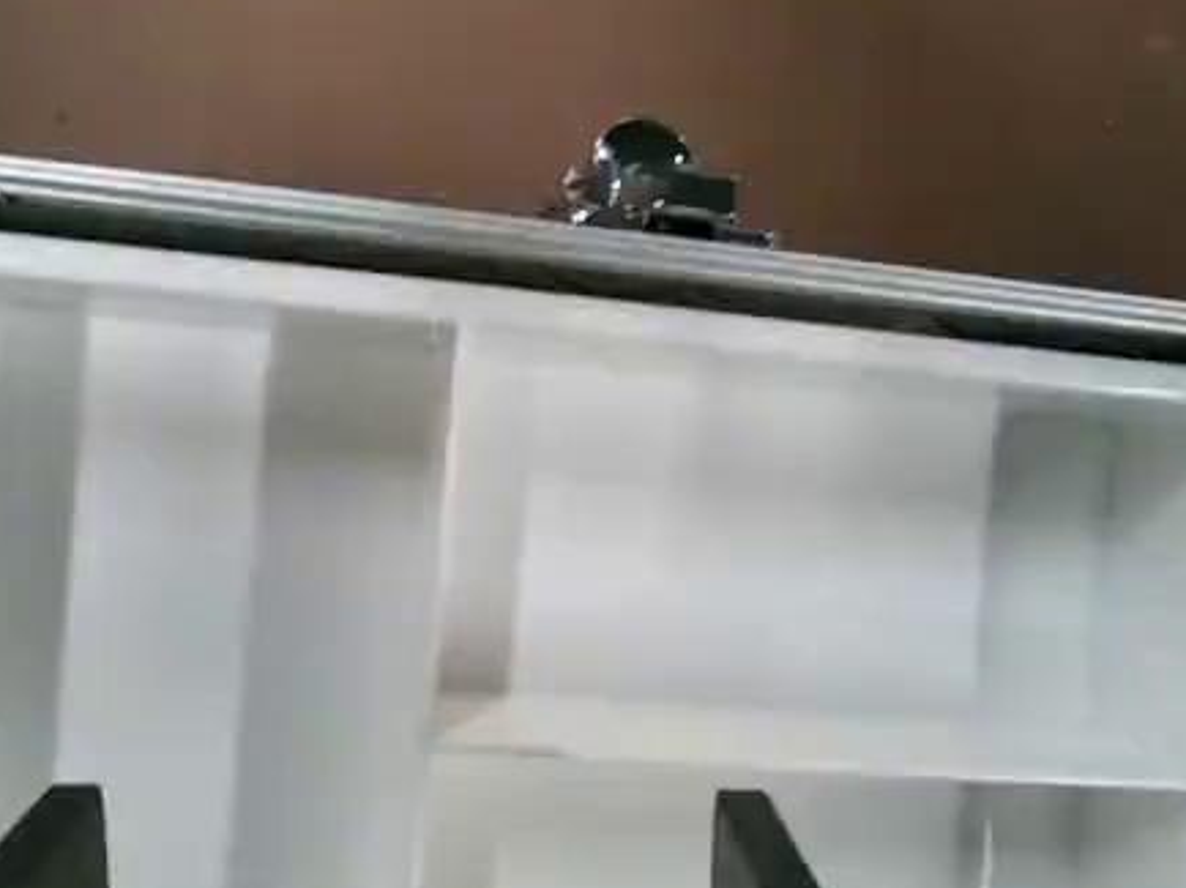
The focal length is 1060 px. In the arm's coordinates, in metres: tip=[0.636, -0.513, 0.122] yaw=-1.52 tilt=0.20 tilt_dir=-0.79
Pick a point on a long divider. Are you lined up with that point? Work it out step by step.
Long divider: pixel (430, 801)
Where the gripper would land: (400, 747)
Offset right in the picture ≈ 0.005 m
Offset up in the picture ≈ -0.011 m
Picture right, in the arm's axes = (cos(yaw), sin(yaw)) = (cos(-1.52), sin(-1.52)) = (0.051, -0.999)
Picture up, in the arm's axes = (-sin(yaw), cos(yaw)) = (0.999, 0.051)
Move = offset right × picture right + offset up × picture up = 0.005 × (0.051, -0.999) + (-0.011) × (0.999, 0.051) = (-0.011, -0.006) m
Goal = tip + move = (0.636, -0.513) + (-0.011, -0.006) = (0.625, -0.519) m
Distance to move = √((-0.011)² + (-0.006)²) = 0.013 m
Lined up (within 0.02 m)? 0.013 < 0.02, so yes
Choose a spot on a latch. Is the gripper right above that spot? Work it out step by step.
Latch: pixel (654, 187)
Where the gripper would land: (400, 747)
Offset right in the picture ≈ 0.038 m
Offset up in the picture ≈ 0.094 m
Picture right, in the arm's axes = (cos(yaw), sin(yaw)) = (cos(-1.52), sin(-1.52)) = (0.051, -0.999)
Picture up, in the arm's axes = (-sin(yaw), cos(yaw)) = (0.999, 0.051)
Move = offset right × picture right + offset up × picture up = 0.038 × (0.051, -0.999) + 0.094 × (0.999, 0.051) = (0.096, -0.033) m
Goal = tip + move = (0.636, -0.513) + (0.096, -0.033) = (0.732, -0.546) m
Distance to move = √(0.096² + (-0.033)²) = 0.102 m
Lined up (within 0.02 m)? 0.102 ≥ 0.02, so no
